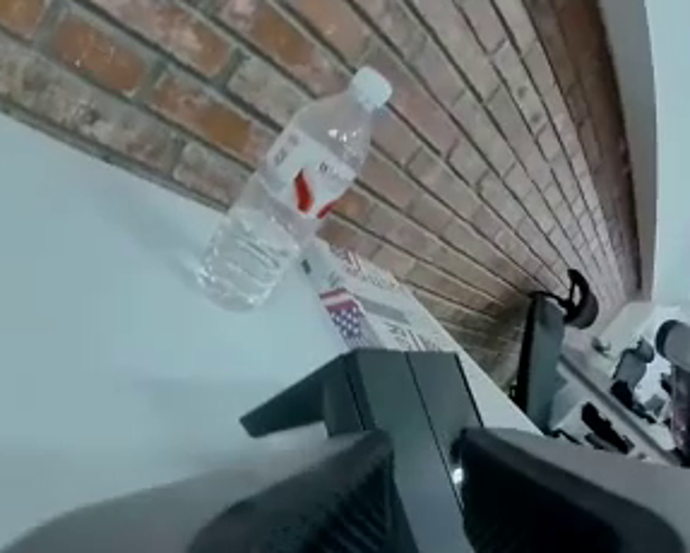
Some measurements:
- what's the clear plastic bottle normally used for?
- It's used for holding water or another drink.
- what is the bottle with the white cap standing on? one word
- Table
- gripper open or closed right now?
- Partly open
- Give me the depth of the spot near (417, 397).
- 0.186 meters
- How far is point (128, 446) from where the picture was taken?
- 0.170 meters
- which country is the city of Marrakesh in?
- Morocco
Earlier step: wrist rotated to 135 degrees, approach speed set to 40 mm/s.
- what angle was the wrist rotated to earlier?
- 135 degrees
